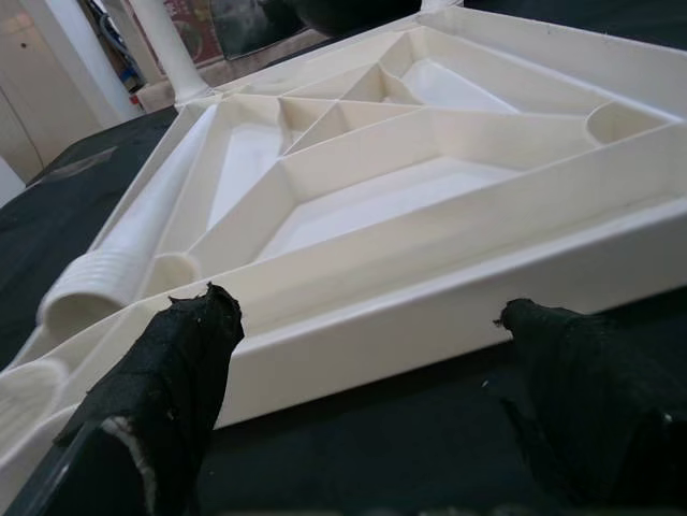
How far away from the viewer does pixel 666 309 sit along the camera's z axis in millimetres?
133

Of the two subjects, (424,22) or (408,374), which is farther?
(424,22)

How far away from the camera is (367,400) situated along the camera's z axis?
0.147 metres

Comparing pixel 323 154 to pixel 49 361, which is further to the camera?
pixel 323 154

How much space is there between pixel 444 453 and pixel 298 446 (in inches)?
1.85

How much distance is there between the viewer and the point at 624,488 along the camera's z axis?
65mm

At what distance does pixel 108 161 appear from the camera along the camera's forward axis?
0.548 meters

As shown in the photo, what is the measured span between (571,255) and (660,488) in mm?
74

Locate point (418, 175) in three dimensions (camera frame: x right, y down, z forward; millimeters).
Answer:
(40, -46, 244)

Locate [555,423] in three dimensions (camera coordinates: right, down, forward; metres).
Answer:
(0.040, 0.031, 0.083)

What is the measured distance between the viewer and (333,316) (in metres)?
0.132

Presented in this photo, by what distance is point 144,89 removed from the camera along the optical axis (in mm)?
984

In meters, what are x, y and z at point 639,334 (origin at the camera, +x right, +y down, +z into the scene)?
(0.088, 0.023, 0.130)

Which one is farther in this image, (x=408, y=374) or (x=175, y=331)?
(x=408, y=374)

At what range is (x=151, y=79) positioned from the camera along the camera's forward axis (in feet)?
3.340

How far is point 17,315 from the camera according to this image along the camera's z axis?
283 mm

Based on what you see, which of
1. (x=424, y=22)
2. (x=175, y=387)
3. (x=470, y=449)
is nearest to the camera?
(x=175, y=387)

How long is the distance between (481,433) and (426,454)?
0.017 m

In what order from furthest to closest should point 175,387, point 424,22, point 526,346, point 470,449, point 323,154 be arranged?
point 424,22
point 323,154
point 470,449
point 526,346
point 175,387

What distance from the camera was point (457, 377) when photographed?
0.475ft

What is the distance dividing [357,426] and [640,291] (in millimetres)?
98

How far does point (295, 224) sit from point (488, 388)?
13.9 cm
